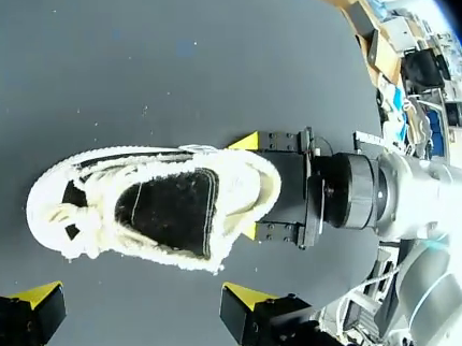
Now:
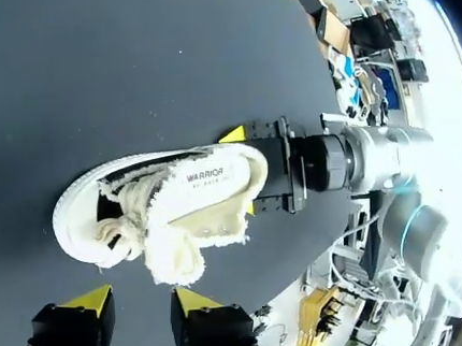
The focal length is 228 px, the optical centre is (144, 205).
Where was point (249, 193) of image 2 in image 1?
[251, 214]
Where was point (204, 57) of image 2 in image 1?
[224, 54]
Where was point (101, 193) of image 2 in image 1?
[69, 179]
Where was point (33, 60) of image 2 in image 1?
[41, 43]
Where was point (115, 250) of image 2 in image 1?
[74, 242]
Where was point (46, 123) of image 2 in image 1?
[41, 103]
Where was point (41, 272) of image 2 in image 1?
[12, 247]
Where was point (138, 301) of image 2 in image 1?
[102, 302]
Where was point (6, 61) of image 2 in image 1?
[18, 42]
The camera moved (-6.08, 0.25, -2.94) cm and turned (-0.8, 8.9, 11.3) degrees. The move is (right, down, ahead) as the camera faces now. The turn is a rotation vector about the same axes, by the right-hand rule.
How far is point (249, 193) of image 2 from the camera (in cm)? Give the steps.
Same point in image 1: (251, 214)
Lens distortion: too large to triangulate
Estimated depth ≈ 26.4 cm
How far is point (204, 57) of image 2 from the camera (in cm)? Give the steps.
Same point in image 1: (224, 54)
Lens distortion: too large to triangulate
Estimated depth ≈ 26.7 cm
